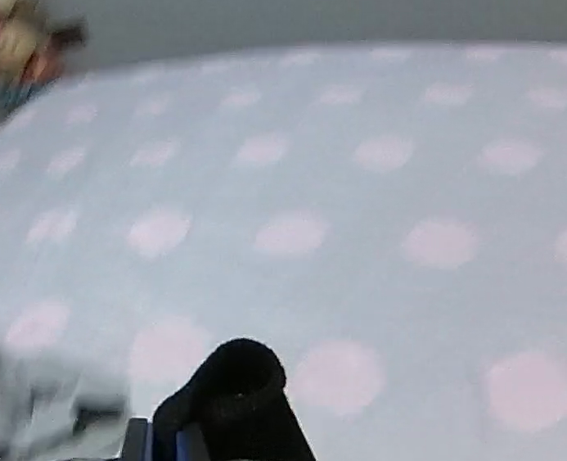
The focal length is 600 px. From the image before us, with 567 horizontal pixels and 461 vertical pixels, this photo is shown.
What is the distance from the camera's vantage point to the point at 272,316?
514 millimetres

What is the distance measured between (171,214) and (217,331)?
7.86 inches

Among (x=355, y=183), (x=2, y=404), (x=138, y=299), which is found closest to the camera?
(x=2, y=404)

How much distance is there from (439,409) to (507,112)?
0.47m

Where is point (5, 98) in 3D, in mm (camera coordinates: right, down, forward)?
(-886, -448, 1844)

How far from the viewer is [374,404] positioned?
1.399ft

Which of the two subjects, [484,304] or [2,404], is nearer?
[2,404]

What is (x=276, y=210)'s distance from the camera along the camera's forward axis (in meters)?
0.64

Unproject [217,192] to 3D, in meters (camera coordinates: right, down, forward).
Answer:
(-0.074, -0.043, 0.693)

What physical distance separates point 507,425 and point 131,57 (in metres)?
1.76

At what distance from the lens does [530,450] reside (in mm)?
374

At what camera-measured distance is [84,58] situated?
6.329 feet

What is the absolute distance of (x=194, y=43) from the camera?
1812 millimetres

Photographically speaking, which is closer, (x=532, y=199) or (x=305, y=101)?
(x=532, y=199)

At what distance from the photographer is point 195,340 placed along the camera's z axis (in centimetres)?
50.5

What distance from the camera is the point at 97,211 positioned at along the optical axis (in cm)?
70.2

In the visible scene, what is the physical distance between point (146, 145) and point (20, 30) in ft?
4.11

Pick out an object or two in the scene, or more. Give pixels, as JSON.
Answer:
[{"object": "sleeve cuff", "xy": [244, 393]}]
